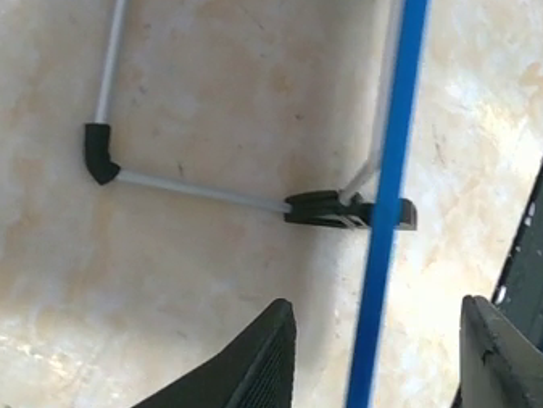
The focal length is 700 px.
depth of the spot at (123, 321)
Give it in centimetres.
31.6 centimetres.

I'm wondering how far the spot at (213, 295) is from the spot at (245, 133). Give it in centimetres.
8.1 centimetres.

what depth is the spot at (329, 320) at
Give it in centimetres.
37.7 centimetres.

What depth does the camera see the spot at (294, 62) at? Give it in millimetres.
367 millimetres.

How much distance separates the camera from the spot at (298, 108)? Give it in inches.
14.5 inches.

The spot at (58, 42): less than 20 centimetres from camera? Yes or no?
No.

